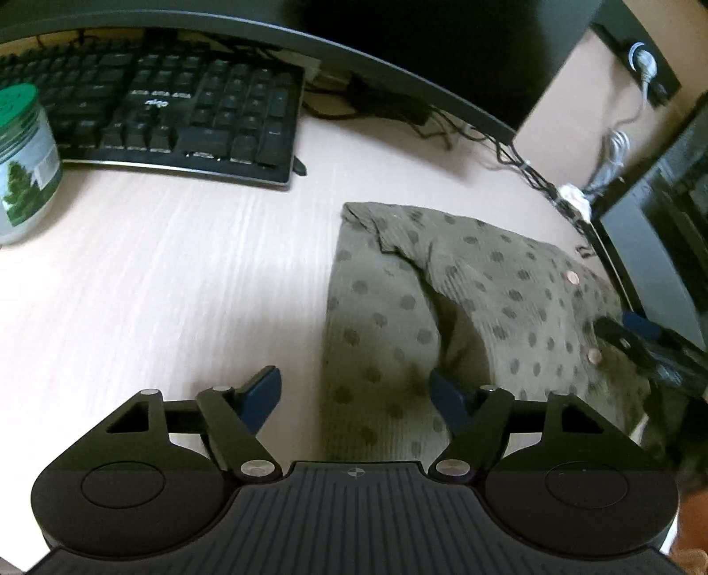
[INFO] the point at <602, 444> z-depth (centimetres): 5.4
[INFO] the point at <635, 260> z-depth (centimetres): 42.0
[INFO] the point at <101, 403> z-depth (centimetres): 11.2
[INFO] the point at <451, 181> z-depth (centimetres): 36.1
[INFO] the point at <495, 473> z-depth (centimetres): 5.6
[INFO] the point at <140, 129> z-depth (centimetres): 17.1
